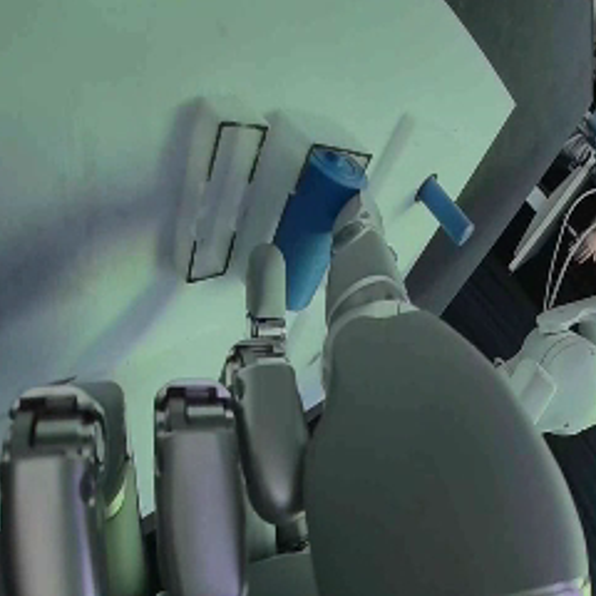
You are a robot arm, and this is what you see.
1. Camera-wise, point 155,172 or point 386,85, which is closer?
Pretty sure it's point 155,172.
2. How far is point 368,85 from me, looking through this camera?
Approximately 14.1 cm.
3. Depth-wise, point 33,281 or point 165,219: which comes first?
It's point 33,281.
4. For this image, is point 157,177 less than 30 cm away from the camera?
yep
